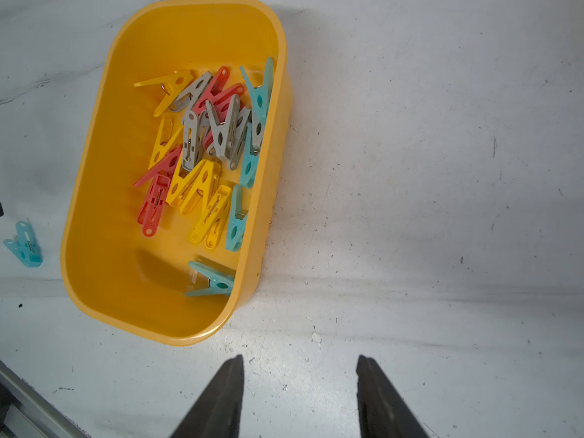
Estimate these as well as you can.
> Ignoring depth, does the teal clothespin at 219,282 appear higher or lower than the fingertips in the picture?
Higher.
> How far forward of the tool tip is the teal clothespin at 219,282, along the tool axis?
0.126 meters.
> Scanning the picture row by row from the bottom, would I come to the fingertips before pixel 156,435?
No.
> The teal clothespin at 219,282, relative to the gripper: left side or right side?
Left.
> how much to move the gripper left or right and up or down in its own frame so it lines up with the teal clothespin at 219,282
Left: 0.075 meters, then down: 0.062 meters.
